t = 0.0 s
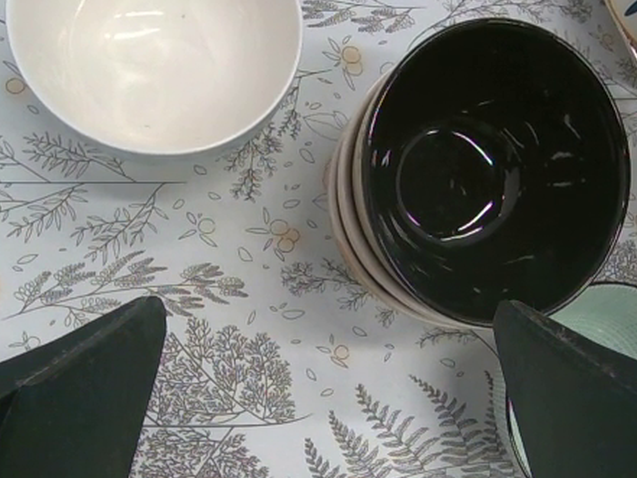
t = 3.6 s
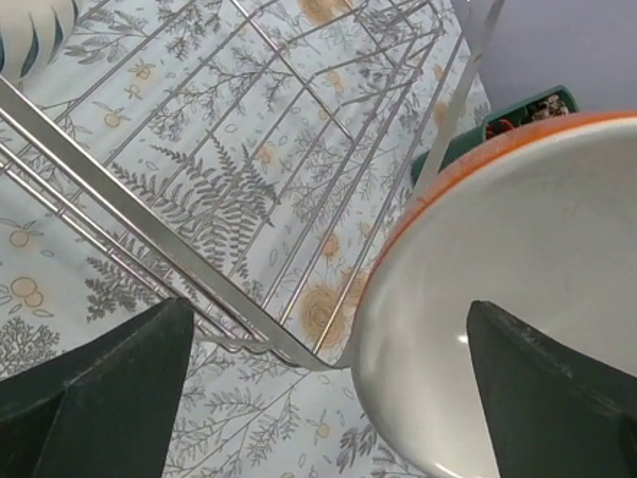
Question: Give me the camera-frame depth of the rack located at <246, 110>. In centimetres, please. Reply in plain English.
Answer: 39.8cm, roughly.

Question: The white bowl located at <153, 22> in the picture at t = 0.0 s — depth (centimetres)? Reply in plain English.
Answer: Around 27.8cm.

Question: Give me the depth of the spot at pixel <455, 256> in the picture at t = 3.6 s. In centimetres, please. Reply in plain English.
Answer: It's 15.5cm away.

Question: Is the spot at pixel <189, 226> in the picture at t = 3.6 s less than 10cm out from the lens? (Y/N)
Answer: N.

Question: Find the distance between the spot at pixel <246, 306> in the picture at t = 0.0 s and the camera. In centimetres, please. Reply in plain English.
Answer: I'd say 28.6cm.

